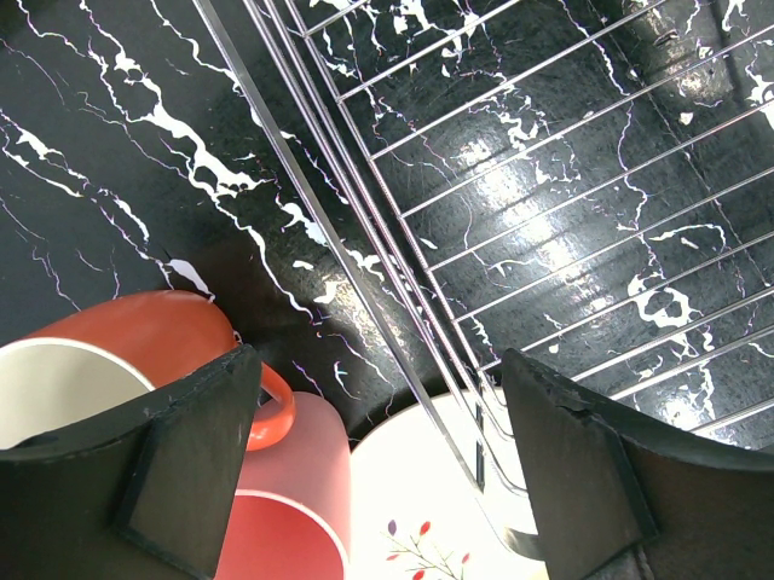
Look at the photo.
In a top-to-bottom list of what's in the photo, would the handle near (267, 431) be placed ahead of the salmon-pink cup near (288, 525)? Yes.
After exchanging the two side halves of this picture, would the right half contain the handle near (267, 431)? Yes.
